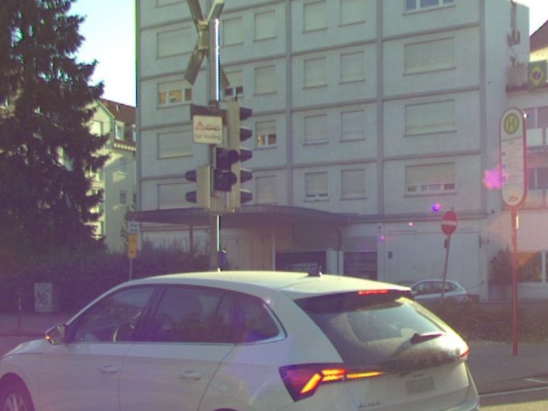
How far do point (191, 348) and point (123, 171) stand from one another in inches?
2542

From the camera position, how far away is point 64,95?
31.9 m

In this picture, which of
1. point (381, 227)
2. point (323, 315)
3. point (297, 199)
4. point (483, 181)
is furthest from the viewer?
point (297, 199)

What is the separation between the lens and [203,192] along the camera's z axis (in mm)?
44231

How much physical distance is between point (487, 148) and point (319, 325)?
33.6 metres

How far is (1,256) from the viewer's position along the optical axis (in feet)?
94.2

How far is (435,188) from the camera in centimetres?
4283

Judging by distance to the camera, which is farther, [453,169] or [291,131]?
[291,131]

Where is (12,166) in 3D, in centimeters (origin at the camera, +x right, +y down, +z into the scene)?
(-988, -139, 3011)

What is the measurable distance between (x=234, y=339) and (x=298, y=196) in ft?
120

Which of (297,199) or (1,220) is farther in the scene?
(297,199)

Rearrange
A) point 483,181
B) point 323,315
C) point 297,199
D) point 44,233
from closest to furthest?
point 323,315, point 44,233, point 483,181, point 297,199

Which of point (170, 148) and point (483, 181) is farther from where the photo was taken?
point (170, 148)

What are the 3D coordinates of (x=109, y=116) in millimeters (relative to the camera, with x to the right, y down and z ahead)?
(-13712, -7208, 66442)

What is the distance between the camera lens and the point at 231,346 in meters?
4.47

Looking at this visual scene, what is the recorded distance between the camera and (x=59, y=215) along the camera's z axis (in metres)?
30.4

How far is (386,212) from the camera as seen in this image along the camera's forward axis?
38.2 metres

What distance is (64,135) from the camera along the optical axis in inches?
1193

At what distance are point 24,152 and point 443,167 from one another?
18764mm

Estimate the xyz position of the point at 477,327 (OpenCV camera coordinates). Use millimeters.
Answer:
(1177, 683, 4373)

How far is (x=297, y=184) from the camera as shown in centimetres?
4096

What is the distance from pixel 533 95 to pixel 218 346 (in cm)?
3705

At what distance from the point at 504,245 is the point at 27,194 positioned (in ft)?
72.1
